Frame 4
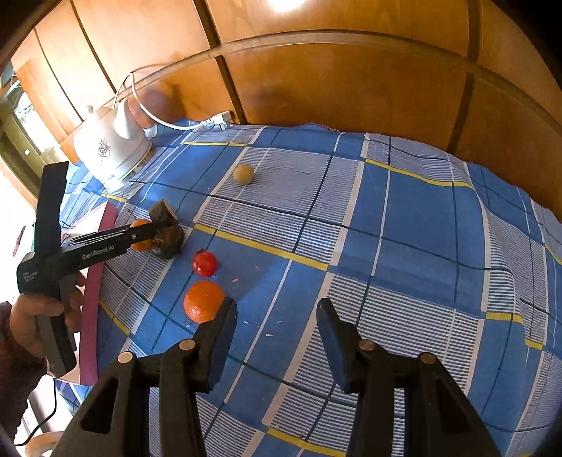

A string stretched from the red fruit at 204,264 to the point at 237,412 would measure 0.14 meters.
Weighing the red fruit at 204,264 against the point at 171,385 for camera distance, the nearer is the point at 171,385.
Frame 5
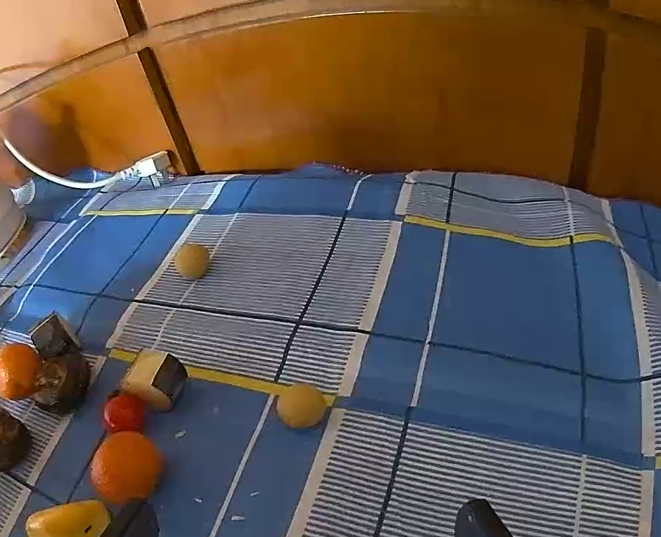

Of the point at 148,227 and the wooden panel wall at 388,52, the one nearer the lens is the wooden panel wall at 388,52.
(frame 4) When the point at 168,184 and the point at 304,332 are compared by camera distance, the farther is the point at 168,184.
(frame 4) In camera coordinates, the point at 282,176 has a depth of 0.26 meters.
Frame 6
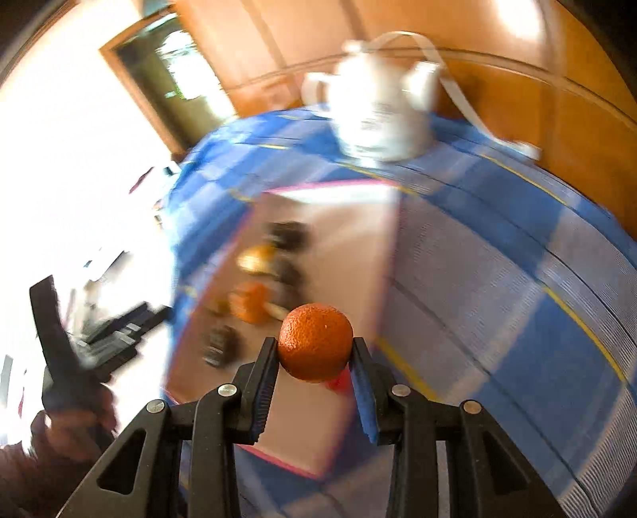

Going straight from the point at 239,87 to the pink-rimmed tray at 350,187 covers 1.13 meters.
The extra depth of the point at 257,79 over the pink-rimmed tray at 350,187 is 0.47 meters.
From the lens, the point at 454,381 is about 0.16 meters away.
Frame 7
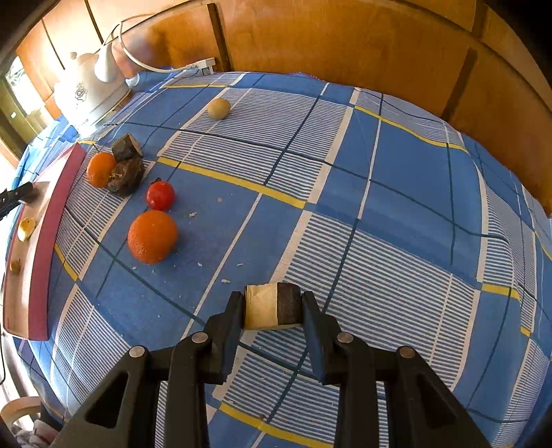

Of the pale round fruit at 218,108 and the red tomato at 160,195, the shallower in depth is the red tomato.
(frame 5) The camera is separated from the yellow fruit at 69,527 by 0.17 meters.
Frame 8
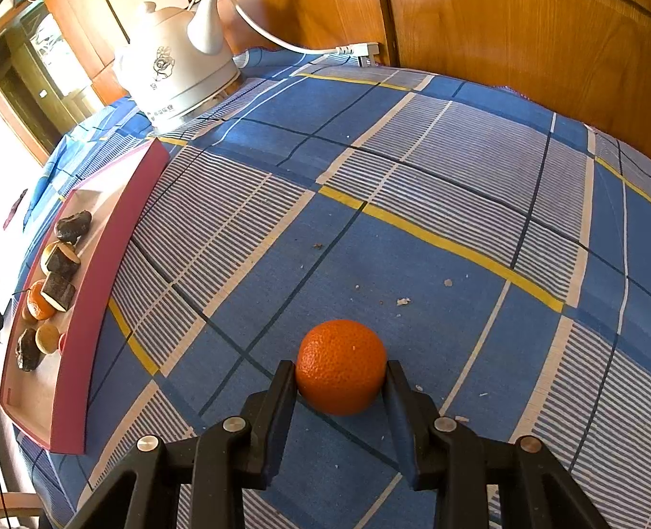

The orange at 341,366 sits 0.10 meters from the camera.
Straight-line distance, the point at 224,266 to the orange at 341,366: 0.11 meters.
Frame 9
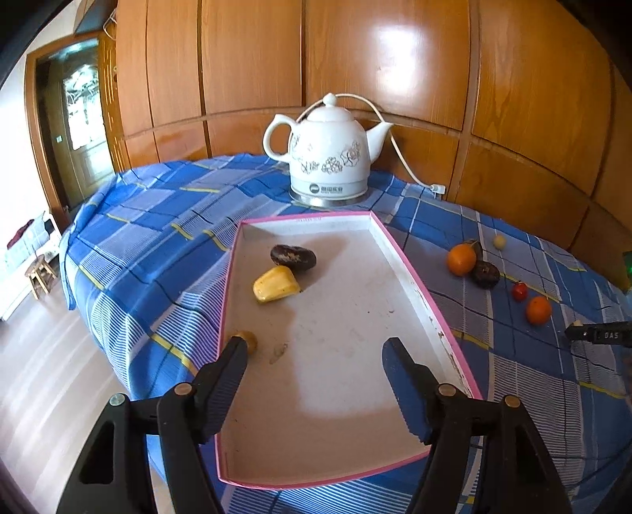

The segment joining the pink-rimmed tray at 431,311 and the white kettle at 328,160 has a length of 0.28 meters.
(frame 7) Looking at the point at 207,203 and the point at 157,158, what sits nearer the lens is the point at 207,203.
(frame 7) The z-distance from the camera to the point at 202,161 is 0.19 meters.
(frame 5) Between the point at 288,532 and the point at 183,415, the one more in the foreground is the point at 288,532.
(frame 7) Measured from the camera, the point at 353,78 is 0.23 meters away.
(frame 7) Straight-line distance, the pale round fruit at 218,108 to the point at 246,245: 0.16 meters.
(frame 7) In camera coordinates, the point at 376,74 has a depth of 0.21 meters.
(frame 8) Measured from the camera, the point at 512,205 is 0.15 meters away.
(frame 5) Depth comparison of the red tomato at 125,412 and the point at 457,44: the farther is the point at 457,44.
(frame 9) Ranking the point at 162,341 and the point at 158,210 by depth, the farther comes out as the point at 158,210.
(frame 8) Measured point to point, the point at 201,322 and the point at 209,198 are 0.10 meters apart.
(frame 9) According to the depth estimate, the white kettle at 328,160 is 0.36 meters from the camera.
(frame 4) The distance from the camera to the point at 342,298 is 0.18 meters.
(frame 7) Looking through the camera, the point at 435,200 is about 0.15 meters away.
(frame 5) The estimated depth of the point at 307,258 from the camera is 0.32 meters.
